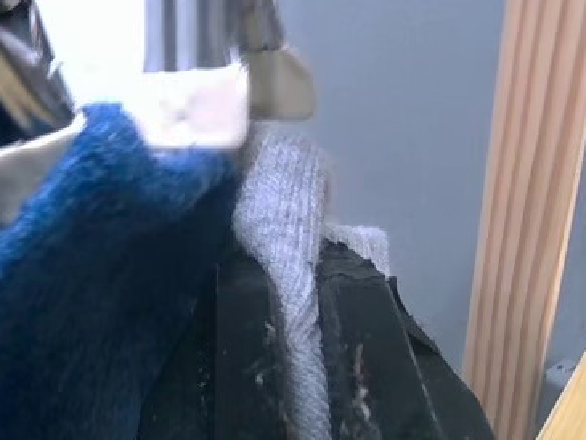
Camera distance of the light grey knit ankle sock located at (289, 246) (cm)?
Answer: 7.7
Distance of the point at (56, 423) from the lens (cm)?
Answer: 7.1
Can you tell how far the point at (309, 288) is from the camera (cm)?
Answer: 7.4
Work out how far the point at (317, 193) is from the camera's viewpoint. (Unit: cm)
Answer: 8.4
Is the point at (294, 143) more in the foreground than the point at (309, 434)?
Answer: No
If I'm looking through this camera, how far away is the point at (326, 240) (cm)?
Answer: 8.3
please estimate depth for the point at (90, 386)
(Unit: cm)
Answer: 7.3
